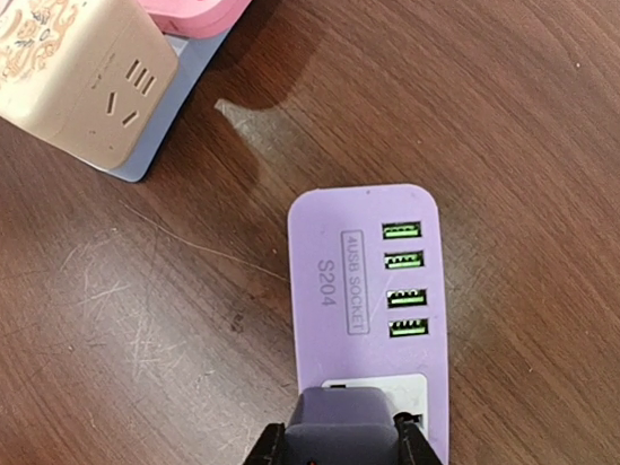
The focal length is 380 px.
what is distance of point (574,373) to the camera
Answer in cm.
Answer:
13.9 cm
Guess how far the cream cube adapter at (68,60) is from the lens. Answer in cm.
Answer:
9.0 cm
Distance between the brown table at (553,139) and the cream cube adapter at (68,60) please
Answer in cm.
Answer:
19.9 cm
